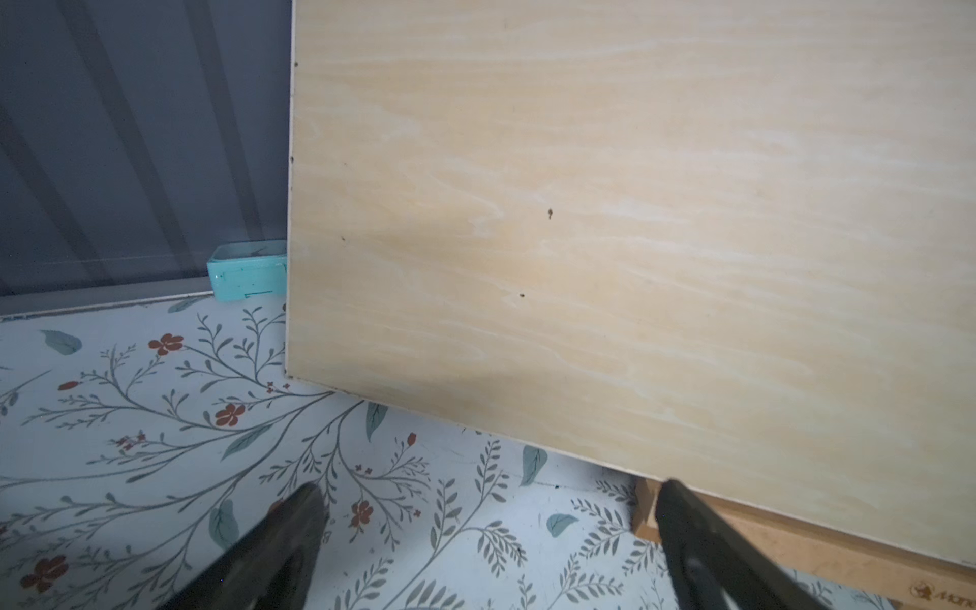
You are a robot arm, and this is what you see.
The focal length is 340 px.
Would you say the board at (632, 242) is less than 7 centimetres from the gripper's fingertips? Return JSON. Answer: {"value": false}
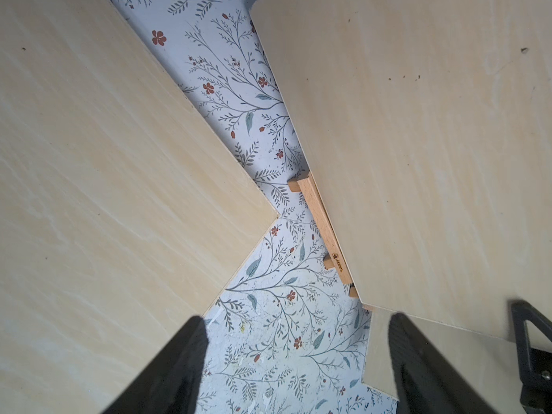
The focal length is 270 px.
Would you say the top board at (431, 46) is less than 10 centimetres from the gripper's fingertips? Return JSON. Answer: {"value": false}
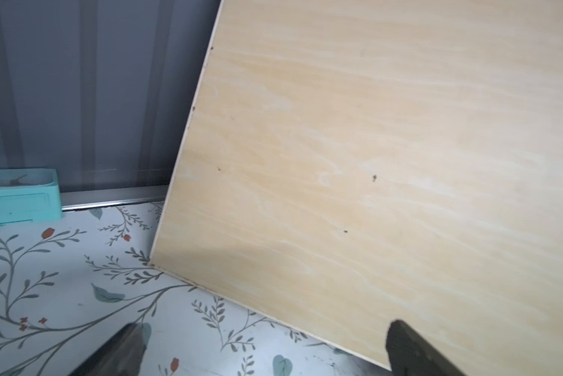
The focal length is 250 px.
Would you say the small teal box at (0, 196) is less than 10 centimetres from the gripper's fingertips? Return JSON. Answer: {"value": false}
